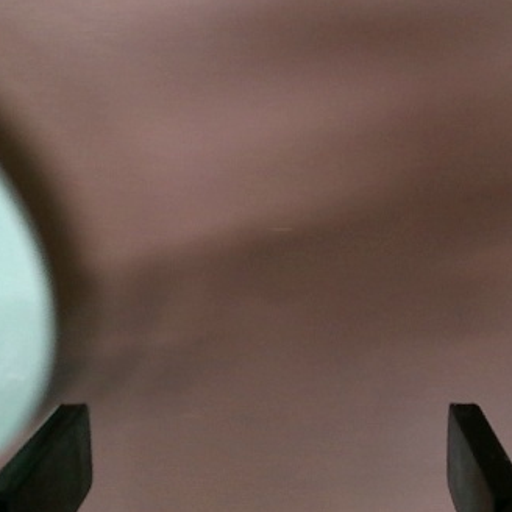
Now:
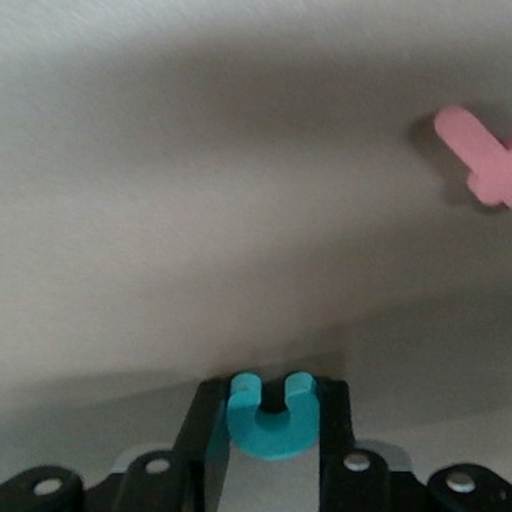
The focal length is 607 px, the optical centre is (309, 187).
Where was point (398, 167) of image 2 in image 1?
out of view
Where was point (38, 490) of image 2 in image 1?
on the gripper
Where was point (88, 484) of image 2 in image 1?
on the gripper
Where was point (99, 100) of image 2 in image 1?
out of view
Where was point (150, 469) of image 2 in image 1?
on the gripper
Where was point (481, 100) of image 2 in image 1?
out of view
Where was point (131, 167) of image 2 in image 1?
out of view
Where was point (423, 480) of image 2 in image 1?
on the gripper
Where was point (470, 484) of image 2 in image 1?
on the gripper
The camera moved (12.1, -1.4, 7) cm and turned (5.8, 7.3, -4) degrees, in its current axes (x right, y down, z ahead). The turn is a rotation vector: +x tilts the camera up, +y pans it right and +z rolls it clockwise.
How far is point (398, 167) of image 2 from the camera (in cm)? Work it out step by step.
Same point in image 1: out of view, so can't triangulate
Depth by eye ≈ 14.4 cm
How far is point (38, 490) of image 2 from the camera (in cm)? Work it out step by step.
Same point in image 1: it moves with the camera, so can't triangulate
Depth by eye ≈ 10.7 cm
